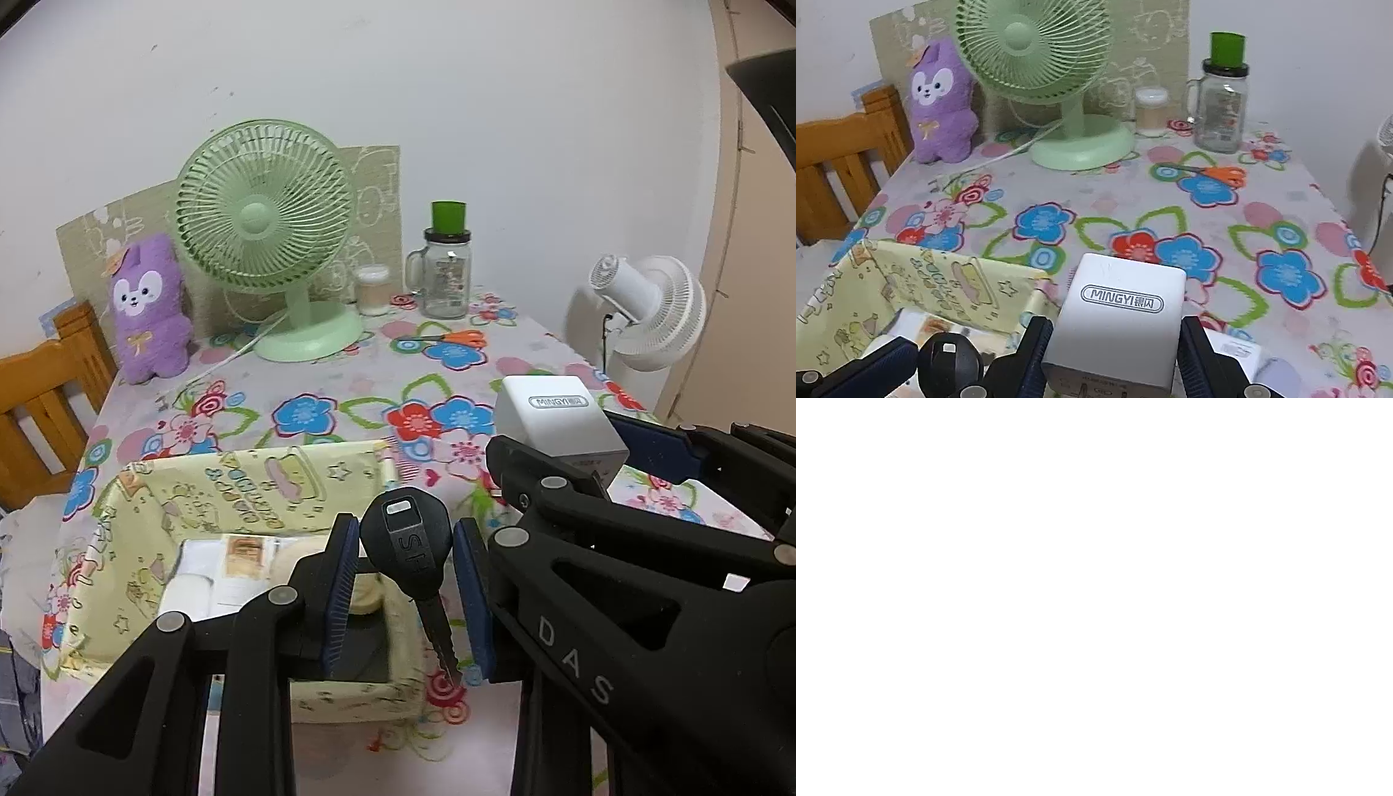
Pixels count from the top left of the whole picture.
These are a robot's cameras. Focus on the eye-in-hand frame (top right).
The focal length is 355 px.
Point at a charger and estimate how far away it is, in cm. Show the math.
Pixel: (1123, 321)
Endpoints: (1050, 339), (1175, 360)
Size in the image = sqrt((1175 - 1050)^2 + (360 - 339)^2) = 127 px
Actual size ≈ 3.8 cm
Depth = focal length * actual size / size in the image = 355 * 3.8 / 127 = 10.6 cm
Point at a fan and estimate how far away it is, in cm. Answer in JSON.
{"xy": [1034, 32], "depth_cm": 34.1}
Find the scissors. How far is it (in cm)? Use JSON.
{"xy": [1218, 174], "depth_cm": 48.6}
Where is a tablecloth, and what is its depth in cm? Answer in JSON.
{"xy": [1233, 211], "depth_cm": 42.0}
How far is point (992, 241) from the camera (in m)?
0.401
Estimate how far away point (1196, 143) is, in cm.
54.6
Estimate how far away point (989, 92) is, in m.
0.593
